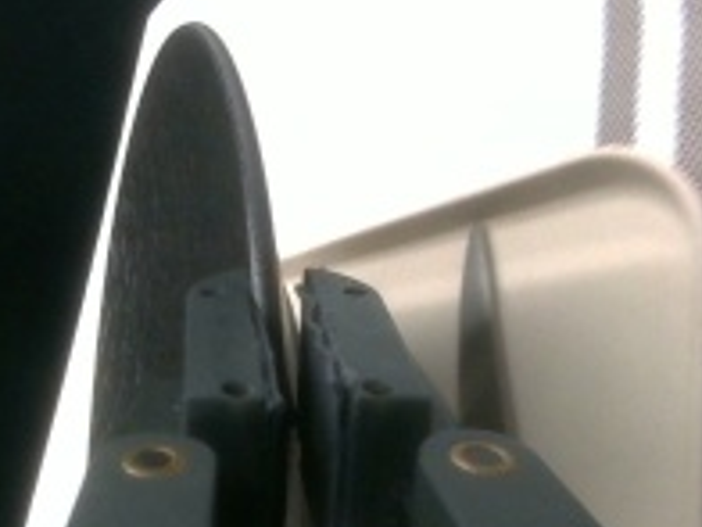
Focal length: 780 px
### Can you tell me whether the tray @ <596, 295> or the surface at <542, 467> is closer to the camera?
It looks like the surface at <542, 467> is nearer.

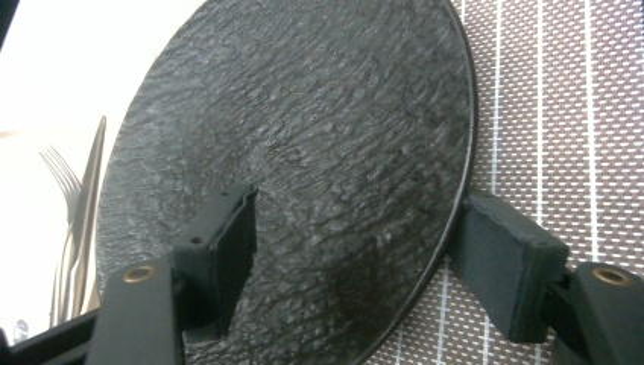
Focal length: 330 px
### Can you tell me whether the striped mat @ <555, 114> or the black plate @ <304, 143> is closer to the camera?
It looks like the striped mat is nearer.

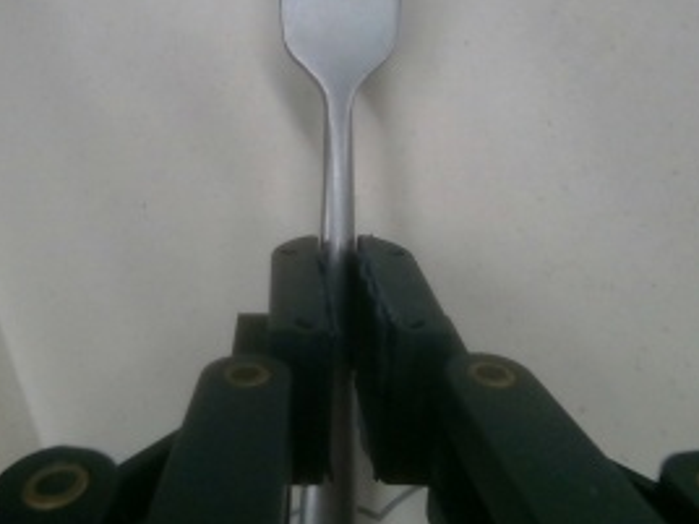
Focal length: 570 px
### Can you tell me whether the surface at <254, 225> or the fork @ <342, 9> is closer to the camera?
It looks like the fork @ <342, 9> is nearer.

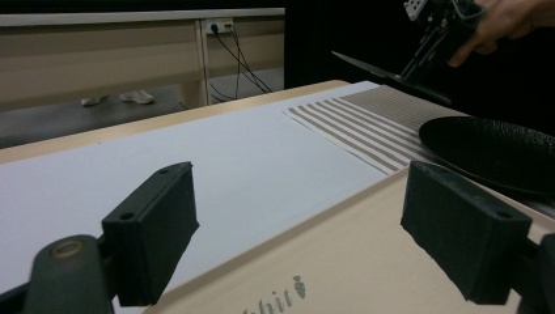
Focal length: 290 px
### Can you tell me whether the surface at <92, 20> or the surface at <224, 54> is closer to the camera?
It looks like the surface at <92, 20> is nearer.

